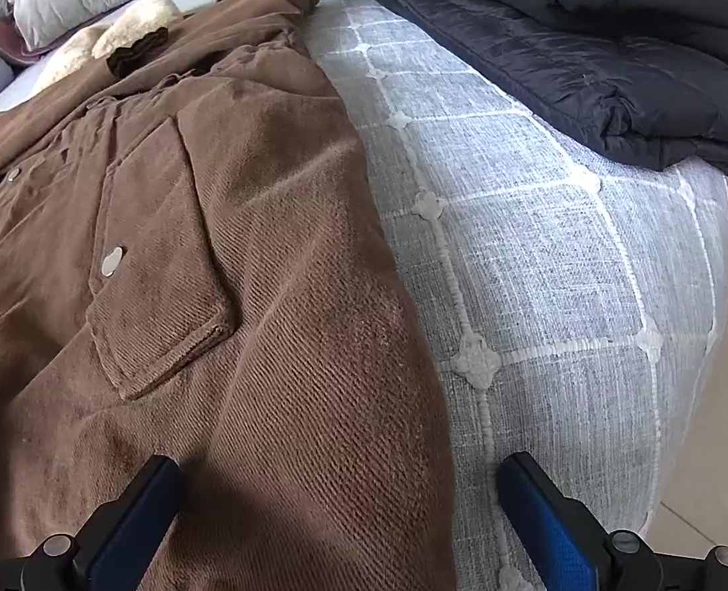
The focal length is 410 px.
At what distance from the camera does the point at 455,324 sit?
0.137 meters

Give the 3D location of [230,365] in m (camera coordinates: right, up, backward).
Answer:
(-0.037, -0.019, -0.110)

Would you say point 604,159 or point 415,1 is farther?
point 415,1

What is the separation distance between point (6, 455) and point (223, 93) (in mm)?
190

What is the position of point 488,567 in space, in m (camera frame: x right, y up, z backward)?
(0.036, -0.075, -0.093)

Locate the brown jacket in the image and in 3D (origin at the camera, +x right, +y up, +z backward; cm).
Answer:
(152, 289), at (-7.3, 0.3, -12.9)

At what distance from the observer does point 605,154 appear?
0.159 metres

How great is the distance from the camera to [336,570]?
0.230 feet

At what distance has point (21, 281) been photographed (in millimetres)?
160

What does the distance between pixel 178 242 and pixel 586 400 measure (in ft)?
0.478

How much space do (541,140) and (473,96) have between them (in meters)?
0.058

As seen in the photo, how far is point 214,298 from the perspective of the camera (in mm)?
119

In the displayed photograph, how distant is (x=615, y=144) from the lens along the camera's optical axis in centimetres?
15.2

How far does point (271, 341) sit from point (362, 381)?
2.7 cm

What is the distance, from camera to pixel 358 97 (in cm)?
23.7

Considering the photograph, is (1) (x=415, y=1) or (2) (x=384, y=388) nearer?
(2) (x=384, y=388)

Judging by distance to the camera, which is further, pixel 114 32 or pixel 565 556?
pixel 114 32

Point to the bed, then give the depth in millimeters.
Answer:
(539, 276), 139 millimeters

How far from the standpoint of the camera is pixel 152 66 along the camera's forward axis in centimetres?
27.5
